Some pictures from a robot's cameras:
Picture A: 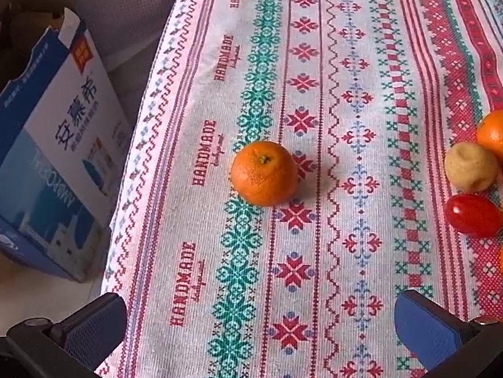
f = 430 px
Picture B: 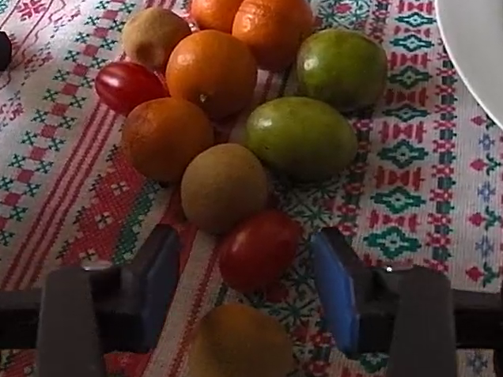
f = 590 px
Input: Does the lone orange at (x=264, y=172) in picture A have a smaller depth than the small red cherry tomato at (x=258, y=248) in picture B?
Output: no
